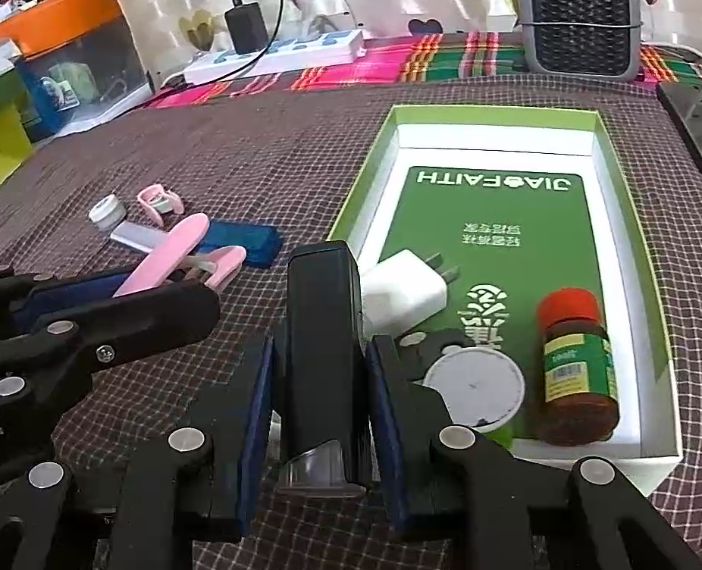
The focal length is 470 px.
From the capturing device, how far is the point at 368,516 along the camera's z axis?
0.155 metres

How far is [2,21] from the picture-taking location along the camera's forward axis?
49.5 centimetres

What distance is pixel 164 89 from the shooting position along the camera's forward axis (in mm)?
633

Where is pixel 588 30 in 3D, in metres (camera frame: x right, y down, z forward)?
(0.219, -0.218, 0.332)

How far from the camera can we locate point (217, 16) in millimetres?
628

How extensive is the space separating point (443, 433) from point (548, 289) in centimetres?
15.6

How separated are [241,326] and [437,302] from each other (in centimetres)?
10.1

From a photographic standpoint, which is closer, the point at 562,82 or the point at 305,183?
the point at 305,183

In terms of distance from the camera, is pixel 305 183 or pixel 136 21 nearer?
pixel 305 183

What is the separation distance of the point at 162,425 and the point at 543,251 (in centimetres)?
20.8

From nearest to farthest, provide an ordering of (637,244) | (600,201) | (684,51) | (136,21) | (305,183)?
(637,244), (600,201), (305,183), (684,51), (136,21)

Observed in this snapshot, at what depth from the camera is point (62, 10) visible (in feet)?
1.627

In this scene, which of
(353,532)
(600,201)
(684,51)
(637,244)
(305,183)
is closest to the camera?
(353,532)

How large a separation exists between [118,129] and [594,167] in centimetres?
53.2

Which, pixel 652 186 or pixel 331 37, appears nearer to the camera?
pixel 652 186

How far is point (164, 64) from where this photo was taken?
658 mm

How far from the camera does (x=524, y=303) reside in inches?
8.25

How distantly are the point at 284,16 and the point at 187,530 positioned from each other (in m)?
0.682

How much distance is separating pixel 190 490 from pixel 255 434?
0.018 m

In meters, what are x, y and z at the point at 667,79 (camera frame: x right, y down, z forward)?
(0.339, -0.201, 0.371)

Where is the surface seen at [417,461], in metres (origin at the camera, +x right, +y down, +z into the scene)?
(0.012, 0.031, 0.078)

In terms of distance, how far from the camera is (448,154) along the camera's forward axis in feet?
1.021

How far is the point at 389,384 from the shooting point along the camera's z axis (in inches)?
3.86
